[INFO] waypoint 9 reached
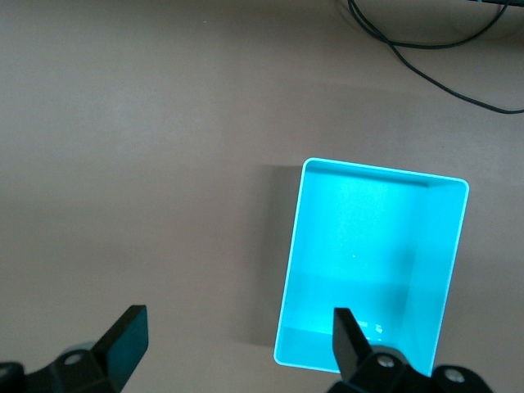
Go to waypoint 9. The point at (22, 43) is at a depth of 54 cm.
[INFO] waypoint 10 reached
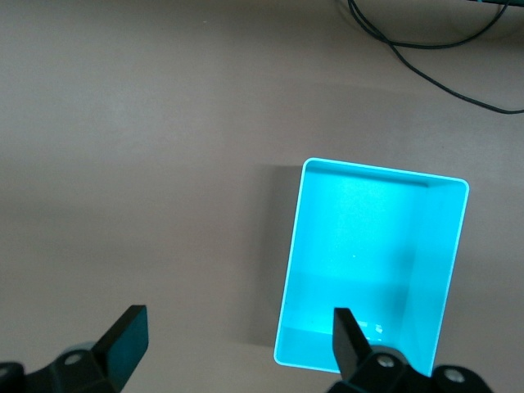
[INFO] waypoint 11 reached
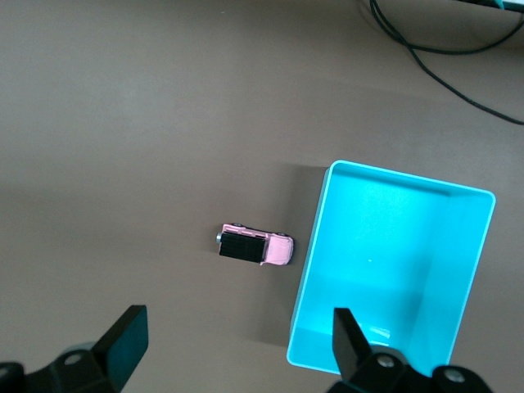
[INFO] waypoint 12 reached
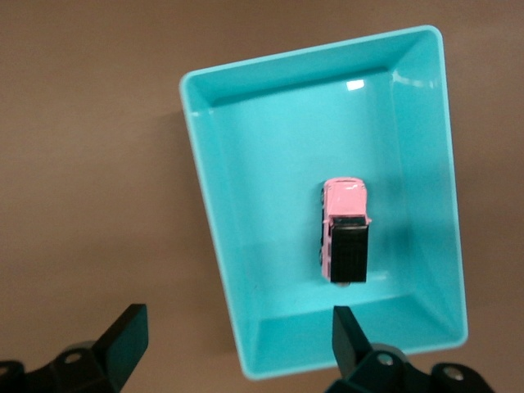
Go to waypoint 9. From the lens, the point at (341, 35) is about 52 cm away.
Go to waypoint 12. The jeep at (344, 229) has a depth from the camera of 36 cm.
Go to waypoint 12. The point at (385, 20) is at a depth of 36 cm.
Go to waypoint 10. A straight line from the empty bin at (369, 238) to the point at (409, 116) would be 22 cm long.
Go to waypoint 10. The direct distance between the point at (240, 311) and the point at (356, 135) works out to 37 cm.
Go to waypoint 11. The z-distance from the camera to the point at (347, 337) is 12 cm.
